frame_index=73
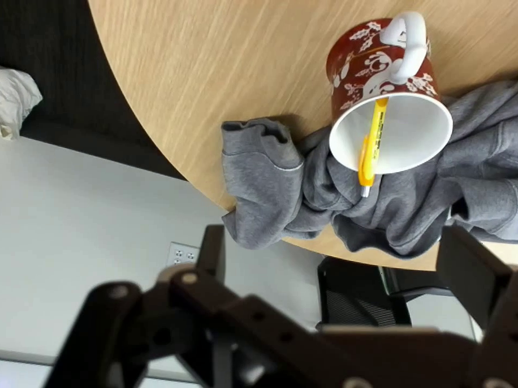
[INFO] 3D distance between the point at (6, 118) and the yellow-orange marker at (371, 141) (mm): 1364
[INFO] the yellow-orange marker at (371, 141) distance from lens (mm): 320
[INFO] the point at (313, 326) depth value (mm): 1528
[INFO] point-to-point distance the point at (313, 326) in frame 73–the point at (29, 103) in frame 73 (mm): 1305
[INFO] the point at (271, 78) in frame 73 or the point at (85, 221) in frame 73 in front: point at (271, 78) in frame 73
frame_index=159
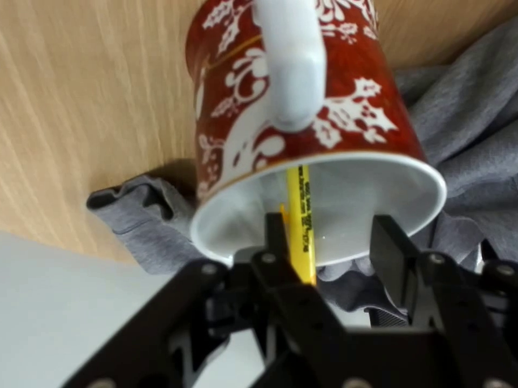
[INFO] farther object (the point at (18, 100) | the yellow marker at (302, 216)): point at (18, 100)
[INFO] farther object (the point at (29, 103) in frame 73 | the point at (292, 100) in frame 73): point at (29, 103) in frame 73
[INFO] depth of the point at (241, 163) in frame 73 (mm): 470
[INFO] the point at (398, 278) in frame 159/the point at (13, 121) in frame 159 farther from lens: point at (13, 121) in frame 159
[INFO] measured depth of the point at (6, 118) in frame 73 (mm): 1301
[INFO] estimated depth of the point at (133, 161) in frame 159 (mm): 244
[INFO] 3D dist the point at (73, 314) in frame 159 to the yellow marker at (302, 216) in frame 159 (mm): 1243
